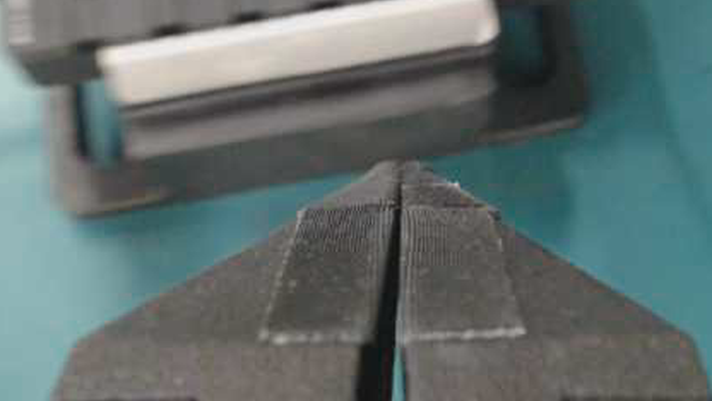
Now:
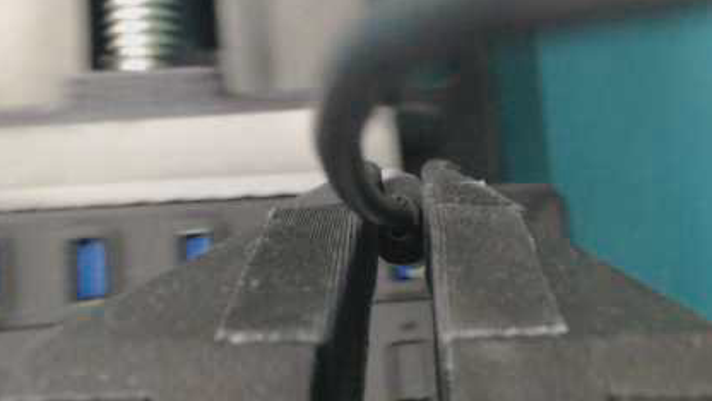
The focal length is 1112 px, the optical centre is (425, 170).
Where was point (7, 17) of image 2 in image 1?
out of view
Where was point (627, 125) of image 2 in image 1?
out of view
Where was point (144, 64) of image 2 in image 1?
out of view
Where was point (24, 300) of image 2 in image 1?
out of view
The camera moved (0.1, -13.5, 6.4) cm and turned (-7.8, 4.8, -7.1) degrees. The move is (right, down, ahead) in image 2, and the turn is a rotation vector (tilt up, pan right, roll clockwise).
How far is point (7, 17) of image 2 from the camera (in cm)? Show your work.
In image 1: out of view, so can't triangulate
Depth ≈ 24.8 cm
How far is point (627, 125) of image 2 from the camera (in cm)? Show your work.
In image 1: out of view, so can't triangulate
Depth ≈ 29.1 cm
